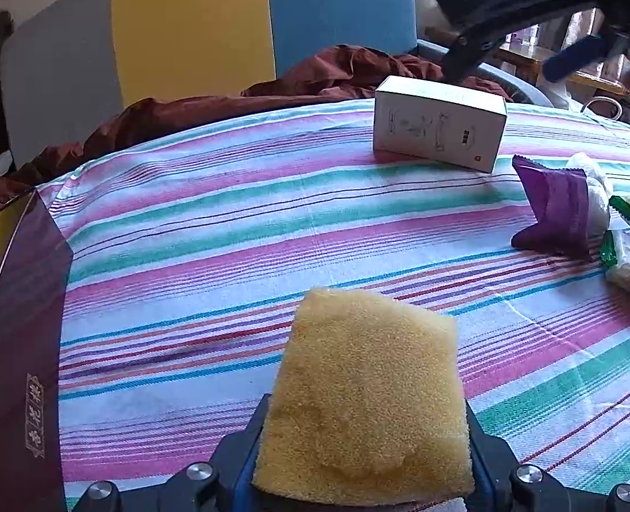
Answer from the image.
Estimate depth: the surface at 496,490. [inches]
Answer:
2 inches
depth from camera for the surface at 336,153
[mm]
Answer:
266 millimetres
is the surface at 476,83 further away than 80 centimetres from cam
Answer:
nope
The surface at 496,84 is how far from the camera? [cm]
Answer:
53 centimetres
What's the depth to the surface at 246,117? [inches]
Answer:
14 inches
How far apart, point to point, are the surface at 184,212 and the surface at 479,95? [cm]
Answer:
23 centimetres
